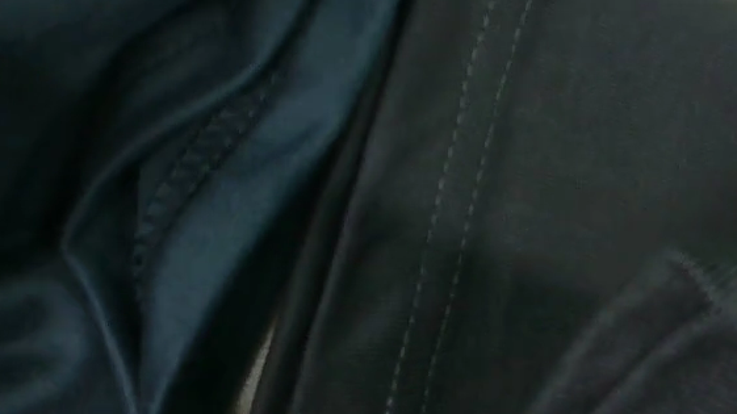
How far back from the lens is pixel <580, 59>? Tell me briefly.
The camera's distance to pixel <580, 59> comes out to 187 mm.

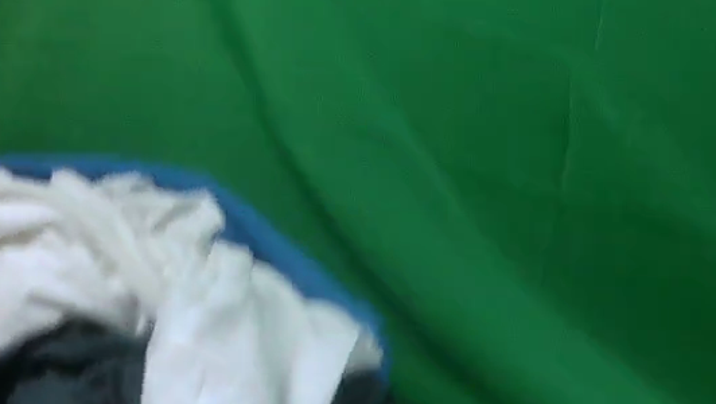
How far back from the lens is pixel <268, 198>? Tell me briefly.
The camera's distance to pixel <268, 198> comes out to 666 mm.

